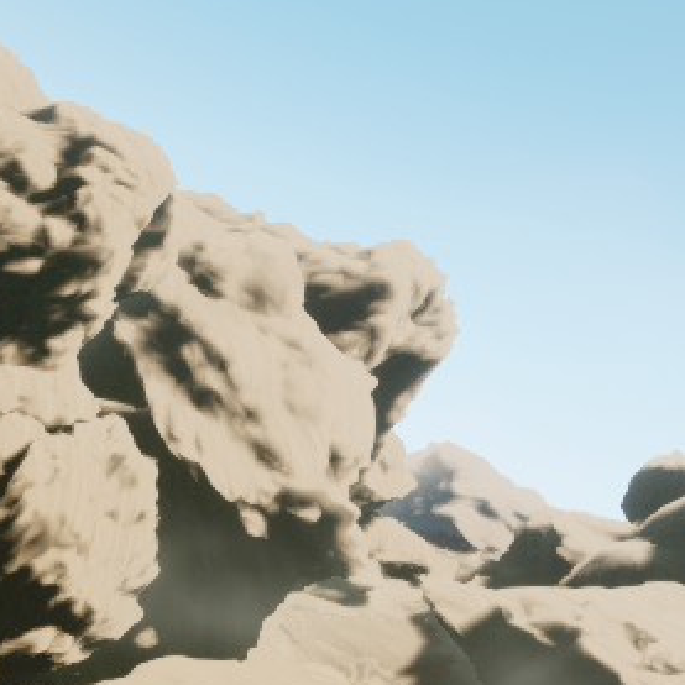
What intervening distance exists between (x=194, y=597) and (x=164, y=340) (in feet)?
81.8

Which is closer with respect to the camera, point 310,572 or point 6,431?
point 6,431

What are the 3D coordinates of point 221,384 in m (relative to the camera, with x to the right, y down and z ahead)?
(-10.93, 4.17, 70.87)

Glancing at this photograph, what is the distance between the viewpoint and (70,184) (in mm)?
52706

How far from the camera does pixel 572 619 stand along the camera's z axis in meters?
62.9

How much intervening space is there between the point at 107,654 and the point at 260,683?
924 inches

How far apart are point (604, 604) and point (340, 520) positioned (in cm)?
2335

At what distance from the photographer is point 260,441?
2749 inches

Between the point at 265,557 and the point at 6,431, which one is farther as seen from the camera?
the point at 265,557

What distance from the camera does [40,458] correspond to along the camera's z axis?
4625cm

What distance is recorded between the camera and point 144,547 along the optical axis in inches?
2299

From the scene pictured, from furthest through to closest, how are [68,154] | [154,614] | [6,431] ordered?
[154,614], [68,154], [6,431]

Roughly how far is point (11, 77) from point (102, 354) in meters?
25.4

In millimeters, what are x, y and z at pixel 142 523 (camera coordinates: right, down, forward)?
(-15026, 13778, 57895)

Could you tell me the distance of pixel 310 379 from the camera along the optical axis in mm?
76346

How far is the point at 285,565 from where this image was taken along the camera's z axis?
66118mm

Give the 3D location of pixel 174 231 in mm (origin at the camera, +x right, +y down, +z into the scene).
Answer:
(-13062, -8211, 62300)

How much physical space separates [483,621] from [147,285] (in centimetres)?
4054

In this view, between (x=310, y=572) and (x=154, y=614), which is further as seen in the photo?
(x=310, y=572)

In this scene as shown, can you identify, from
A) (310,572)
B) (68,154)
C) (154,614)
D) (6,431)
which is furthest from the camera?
(310,572)

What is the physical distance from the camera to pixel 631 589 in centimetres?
7317

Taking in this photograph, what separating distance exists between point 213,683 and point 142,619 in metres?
19.6

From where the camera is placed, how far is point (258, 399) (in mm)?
72209
